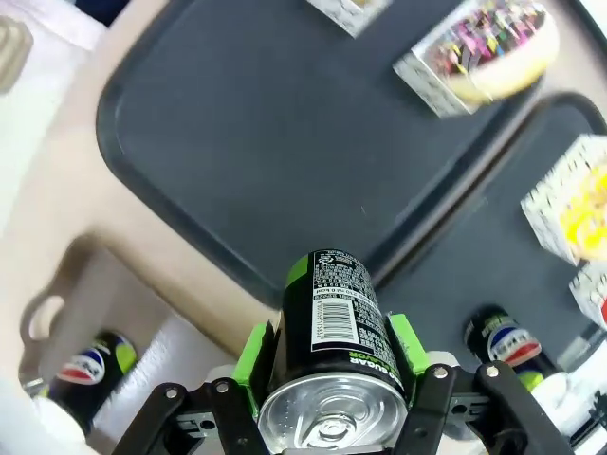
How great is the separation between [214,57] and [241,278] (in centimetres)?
17.4

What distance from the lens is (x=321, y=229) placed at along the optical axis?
26.6cm

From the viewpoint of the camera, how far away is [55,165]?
243mm

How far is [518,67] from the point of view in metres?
0.147

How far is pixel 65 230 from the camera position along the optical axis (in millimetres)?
262

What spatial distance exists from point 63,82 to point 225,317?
0.259m

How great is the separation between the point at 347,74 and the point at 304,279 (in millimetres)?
165

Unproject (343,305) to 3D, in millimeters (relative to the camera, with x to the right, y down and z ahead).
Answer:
(13, 23, 128)

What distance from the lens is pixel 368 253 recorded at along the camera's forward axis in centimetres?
27.3

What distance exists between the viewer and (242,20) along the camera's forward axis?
21.5cm

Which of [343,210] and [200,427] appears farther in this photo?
[343,210]

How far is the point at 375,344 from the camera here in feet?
0.363

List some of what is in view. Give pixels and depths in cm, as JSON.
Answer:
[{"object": "can", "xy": [335, 333], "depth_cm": 11.1}]

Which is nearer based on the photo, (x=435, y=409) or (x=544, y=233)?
(x=435, y=409)

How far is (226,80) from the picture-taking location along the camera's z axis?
22.9cm

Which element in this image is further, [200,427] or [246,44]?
[246,44]

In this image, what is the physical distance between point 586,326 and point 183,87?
0.489 m

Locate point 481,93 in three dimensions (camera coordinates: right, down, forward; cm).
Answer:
(10.3, -9.1, 17.4)
